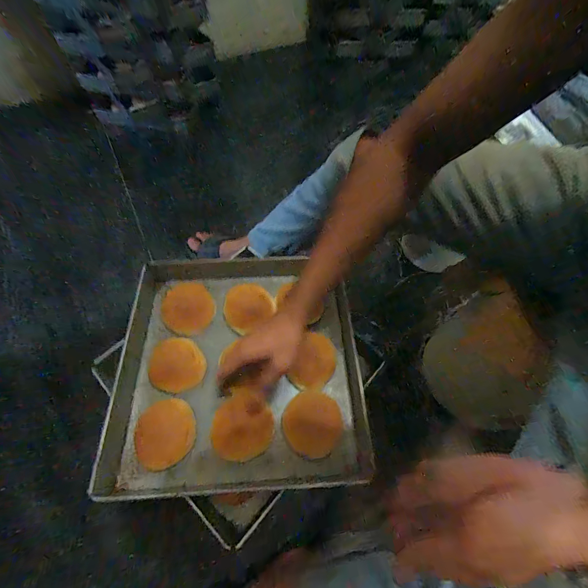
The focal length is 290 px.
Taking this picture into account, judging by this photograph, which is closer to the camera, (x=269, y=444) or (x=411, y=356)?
(x=269, y=444)

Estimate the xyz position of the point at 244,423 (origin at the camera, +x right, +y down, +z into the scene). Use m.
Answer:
(-0.090, 0.237, 0.536)

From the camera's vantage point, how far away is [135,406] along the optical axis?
0.521 meters

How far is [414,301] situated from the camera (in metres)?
0.574

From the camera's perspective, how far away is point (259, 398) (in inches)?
21.82

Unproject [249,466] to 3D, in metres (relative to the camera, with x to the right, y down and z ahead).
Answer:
(-0.075, 0.294, 0.499)

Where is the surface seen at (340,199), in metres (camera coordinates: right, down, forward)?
(0.084, -0.172, 0.532)

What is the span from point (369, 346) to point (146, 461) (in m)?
0.446

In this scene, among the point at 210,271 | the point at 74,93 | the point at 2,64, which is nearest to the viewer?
the point at 2,64

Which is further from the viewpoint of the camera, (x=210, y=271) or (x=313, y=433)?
(x=210, y=271)

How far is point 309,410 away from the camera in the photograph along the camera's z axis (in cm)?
55.4

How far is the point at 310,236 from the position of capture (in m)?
0.637

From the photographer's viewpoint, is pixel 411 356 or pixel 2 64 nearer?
pixel 2 64

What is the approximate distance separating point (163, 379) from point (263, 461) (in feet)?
0.779

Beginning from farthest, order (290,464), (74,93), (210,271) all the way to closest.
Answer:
1. (210,271)
2. (290,464)
3. (74,93)

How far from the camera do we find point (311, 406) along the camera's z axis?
0.558 metres

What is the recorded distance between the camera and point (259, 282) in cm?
67.4

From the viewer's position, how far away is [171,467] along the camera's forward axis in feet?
1.600

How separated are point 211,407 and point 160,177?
44.5cm

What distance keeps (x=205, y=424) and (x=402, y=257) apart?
0.478m

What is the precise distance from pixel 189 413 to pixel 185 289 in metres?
0.247

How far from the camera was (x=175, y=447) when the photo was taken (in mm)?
504

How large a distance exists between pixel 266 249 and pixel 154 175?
29.4 cm
